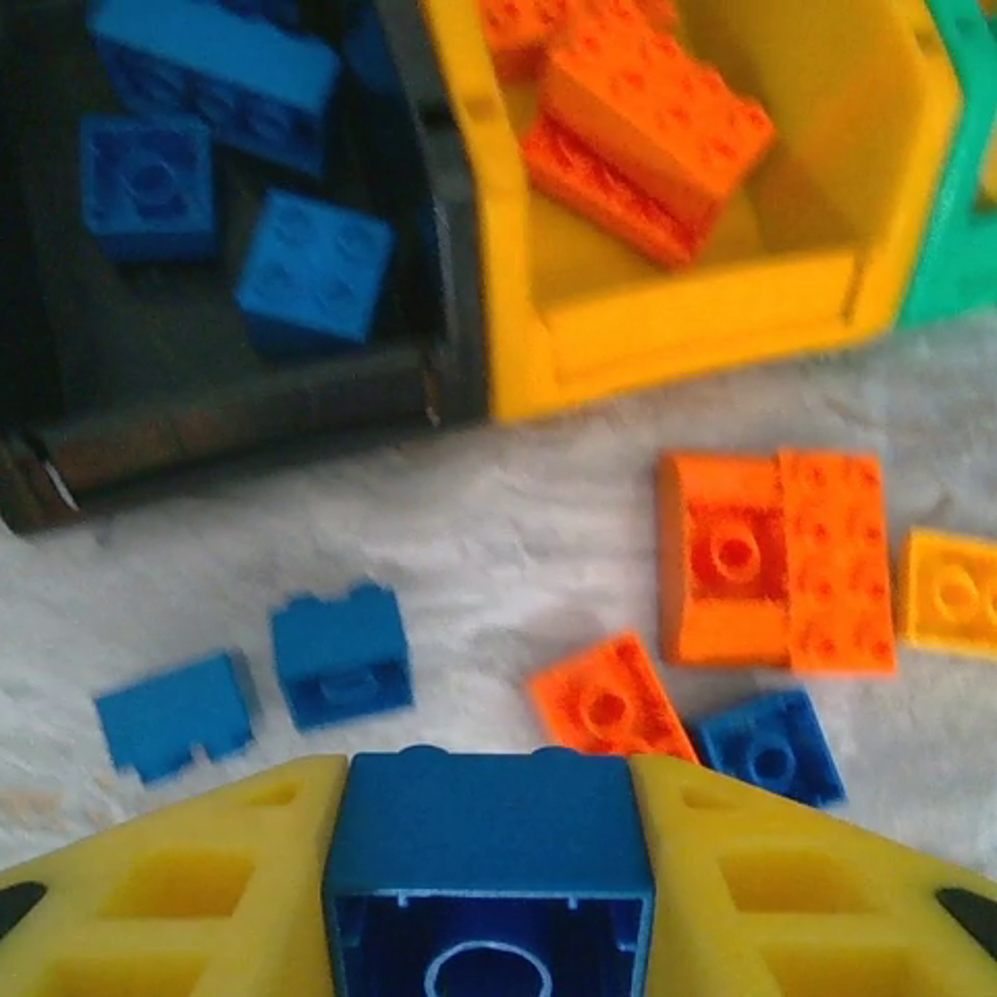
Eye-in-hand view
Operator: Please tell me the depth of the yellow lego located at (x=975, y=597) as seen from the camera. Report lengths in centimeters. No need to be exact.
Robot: 23 cm.
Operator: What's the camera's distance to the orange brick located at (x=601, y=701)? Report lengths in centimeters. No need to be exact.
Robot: Its depth is about 21 cm.
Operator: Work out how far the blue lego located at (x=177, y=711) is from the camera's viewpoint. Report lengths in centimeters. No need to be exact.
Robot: Approximately 19 cm.
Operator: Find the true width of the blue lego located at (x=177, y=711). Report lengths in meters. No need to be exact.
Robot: It measures about 0.02 m.
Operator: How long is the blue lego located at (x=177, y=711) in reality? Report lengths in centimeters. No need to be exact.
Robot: Maybe 3 cm.
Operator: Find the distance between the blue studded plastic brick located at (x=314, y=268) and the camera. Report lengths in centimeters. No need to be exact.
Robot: Close to 20 cm.
